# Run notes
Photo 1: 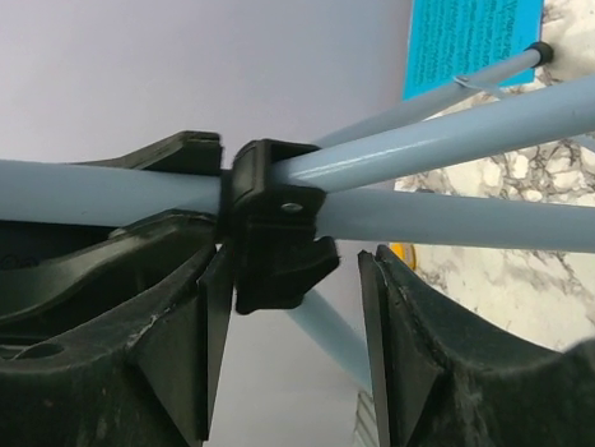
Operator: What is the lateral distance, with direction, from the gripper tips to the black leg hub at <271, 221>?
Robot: Left: 0.8 cm.
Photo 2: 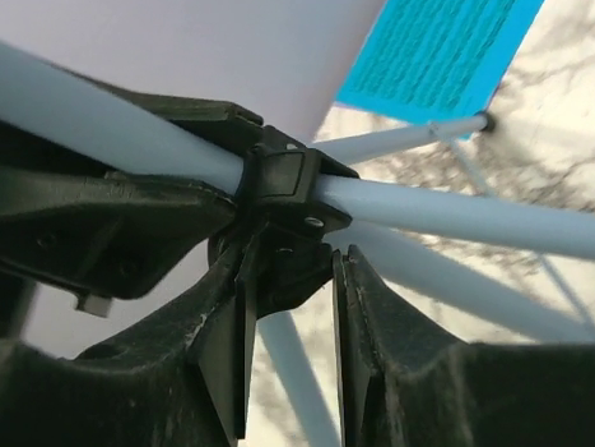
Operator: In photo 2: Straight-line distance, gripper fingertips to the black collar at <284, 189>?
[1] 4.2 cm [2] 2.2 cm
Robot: 2
